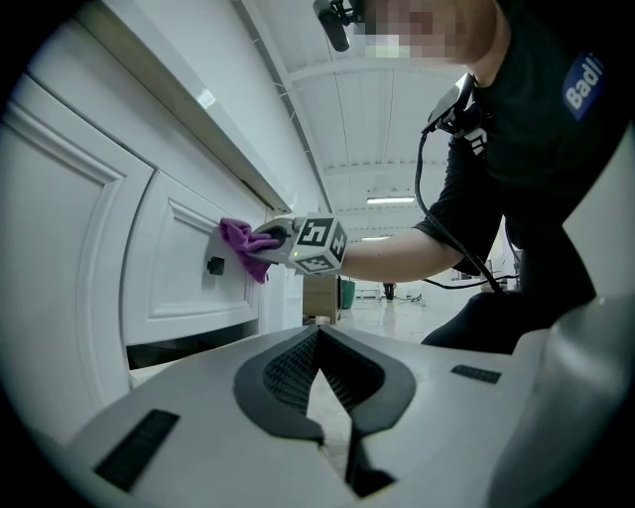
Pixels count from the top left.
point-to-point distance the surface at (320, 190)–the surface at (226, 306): 142.0 in
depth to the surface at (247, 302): 12.1 in
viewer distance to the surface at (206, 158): 7.8 in
